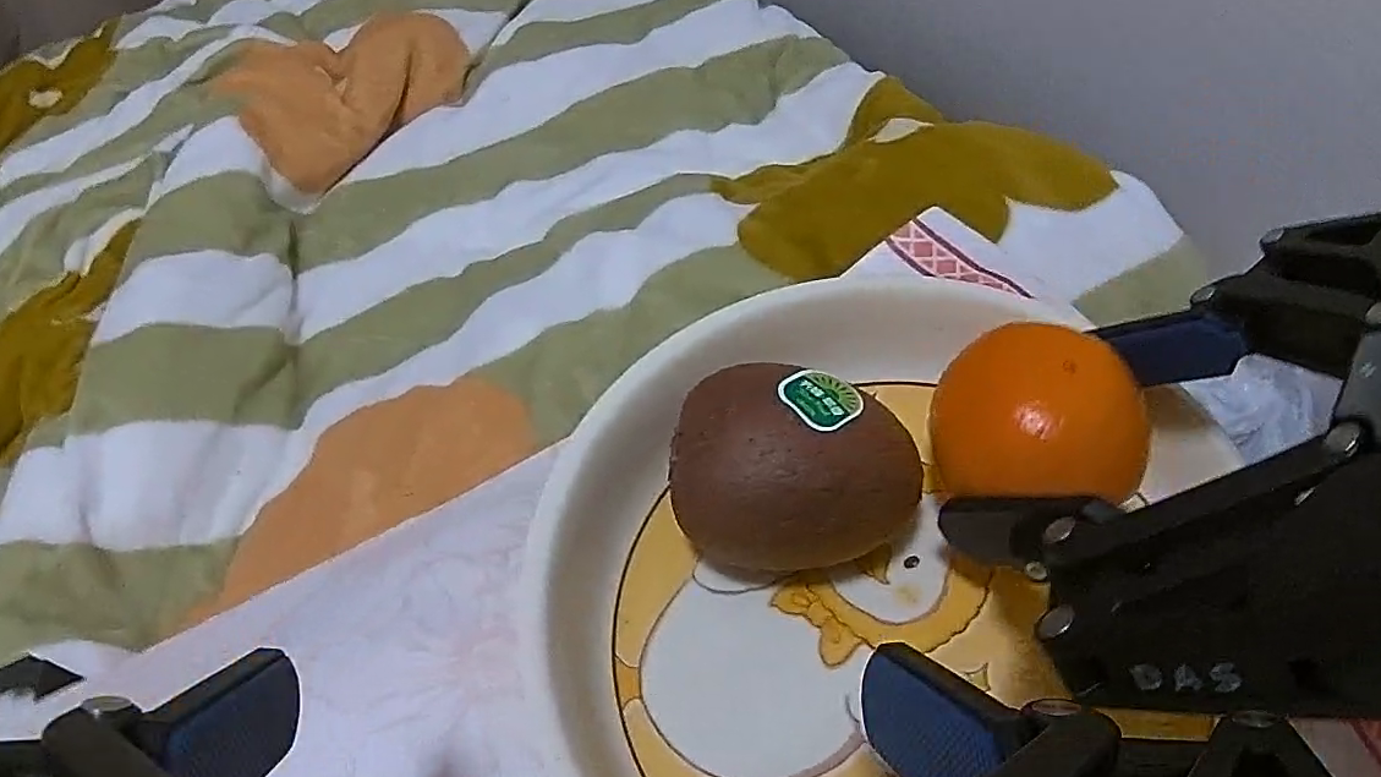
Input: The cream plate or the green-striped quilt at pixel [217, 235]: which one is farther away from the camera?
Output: The green-striped quilt, by depth.
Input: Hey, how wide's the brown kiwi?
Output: Something like 62 mm.
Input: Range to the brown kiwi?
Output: Around 205 mm.
